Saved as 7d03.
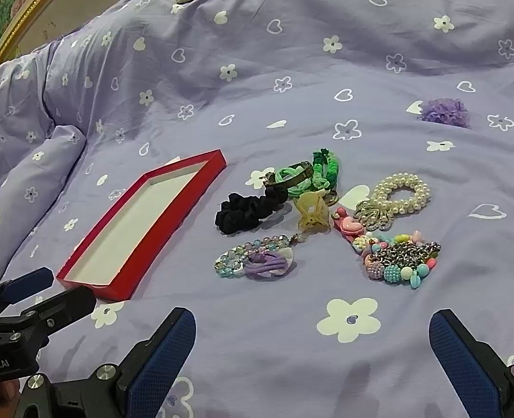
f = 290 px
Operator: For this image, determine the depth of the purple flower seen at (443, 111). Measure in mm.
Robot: 328 mm
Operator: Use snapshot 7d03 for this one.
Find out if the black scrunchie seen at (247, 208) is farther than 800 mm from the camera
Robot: no
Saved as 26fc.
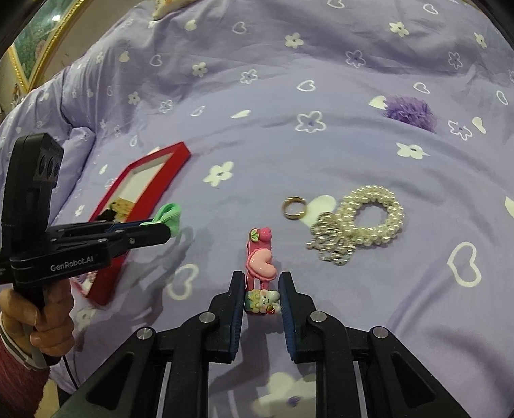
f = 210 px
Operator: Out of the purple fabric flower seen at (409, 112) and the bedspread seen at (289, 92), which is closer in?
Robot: the purple fabric flower
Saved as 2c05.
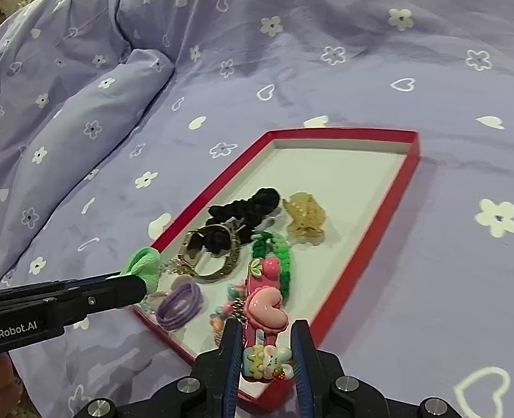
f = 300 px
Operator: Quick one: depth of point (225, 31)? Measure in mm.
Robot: 559 mm
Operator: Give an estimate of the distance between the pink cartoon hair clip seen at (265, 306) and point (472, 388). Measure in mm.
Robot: 134 mm
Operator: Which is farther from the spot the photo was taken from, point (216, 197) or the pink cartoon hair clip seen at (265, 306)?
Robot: point (216, 197)
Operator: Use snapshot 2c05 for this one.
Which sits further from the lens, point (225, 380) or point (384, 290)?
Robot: point (384, 290)
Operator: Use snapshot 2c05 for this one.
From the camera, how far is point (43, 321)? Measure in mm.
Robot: 106 mm
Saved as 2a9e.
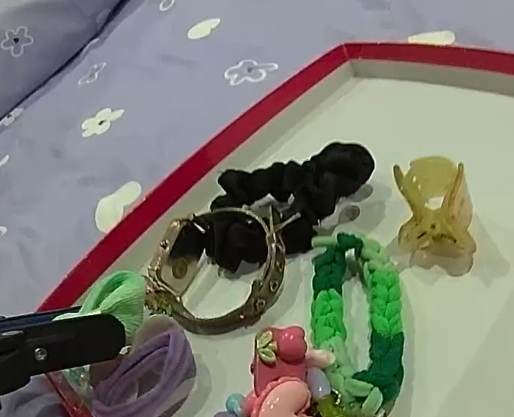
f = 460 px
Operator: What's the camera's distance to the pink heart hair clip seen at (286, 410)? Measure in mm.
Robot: 116 mm
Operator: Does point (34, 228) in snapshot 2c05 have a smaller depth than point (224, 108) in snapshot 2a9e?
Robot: no
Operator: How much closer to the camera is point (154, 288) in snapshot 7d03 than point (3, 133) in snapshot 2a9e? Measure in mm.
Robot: 218 mm
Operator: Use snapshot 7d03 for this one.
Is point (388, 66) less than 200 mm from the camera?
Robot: no
